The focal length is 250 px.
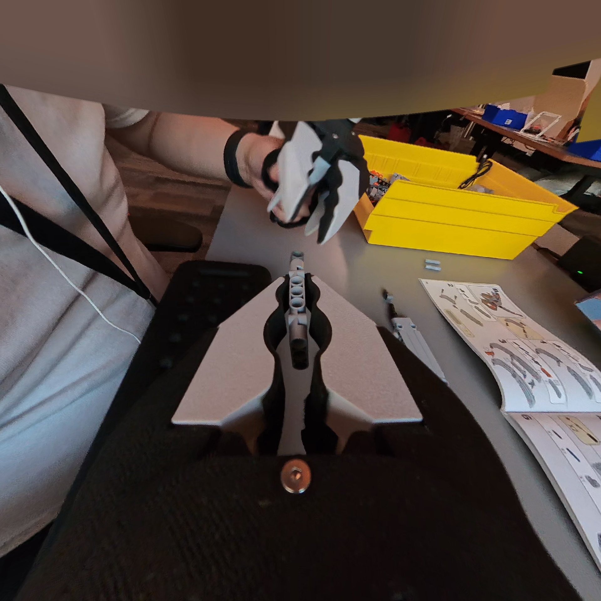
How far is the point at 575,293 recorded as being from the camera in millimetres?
388

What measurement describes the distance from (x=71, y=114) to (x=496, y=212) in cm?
47.8

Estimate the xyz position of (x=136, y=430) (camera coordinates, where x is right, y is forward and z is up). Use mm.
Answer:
(-40, 62, -32)

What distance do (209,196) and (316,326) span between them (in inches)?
82.14

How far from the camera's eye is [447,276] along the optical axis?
1.198ft

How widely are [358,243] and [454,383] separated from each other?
0.757 feet

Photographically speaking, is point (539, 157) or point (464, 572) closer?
point (464, 572)

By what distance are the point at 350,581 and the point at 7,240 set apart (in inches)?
8.46

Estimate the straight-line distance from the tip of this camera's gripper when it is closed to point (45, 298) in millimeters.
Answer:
160

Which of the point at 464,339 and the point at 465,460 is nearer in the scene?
the point at 465,460

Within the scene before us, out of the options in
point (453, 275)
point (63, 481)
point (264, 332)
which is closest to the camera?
point (264, 332)

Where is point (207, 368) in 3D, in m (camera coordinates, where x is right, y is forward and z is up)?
(-0.029, 0.079, -0.021)

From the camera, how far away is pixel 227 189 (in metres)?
2.031

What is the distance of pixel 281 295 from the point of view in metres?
0.119

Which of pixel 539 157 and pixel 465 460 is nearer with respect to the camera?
pixel 465 460

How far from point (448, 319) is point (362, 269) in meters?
0.120

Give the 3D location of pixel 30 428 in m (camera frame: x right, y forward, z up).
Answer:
(-0.174, 0.162, -0.083)

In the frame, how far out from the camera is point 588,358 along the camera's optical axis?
0.945 feet

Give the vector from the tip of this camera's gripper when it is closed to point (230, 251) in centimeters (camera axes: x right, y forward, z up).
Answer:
(-8.7, 16.8, 4.9)

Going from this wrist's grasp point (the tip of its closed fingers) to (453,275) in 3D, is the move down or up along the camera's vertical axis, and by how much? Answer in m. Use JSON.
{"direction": "up", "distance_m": 0.023}

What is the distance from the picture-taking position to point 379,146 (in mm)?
468

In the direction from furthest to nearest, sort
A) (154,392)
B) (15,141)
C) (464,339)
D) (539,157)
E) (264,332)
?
(539,157) → (464,339) → (15,141) → (264,332) → (154,392)

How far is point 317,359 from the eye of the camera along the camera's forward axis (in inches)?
3.22

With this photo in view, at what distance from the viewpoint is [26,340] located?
14.8 cm

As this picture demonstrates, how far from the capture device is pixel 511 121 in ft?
6.883

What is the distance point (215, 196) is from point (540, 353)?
208.1cm

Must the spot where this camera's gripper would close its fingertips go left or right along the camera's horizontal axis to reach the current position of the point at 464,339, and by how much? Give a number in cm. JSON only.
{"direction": "right", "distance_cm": 17.6}
